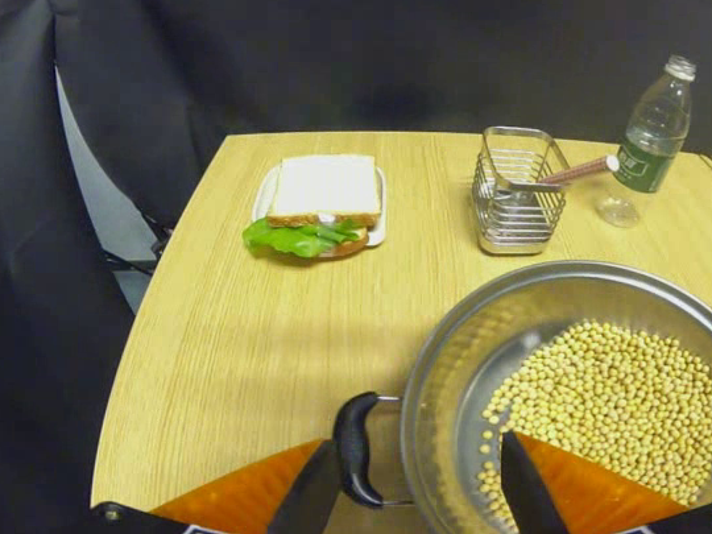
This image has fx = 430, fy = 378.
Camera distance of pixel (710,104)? 51.1 cm
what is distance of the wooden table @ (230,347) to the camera 34.6 cm
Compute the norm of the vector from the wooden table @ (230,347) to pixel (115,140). 58.7 cm
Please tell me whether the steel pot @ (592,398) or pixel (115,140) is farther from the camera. Pixel (115,140)
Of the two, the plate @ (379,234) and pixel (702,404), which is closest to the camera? Pixel (702,404)
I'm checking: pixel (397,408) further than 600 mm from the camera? No
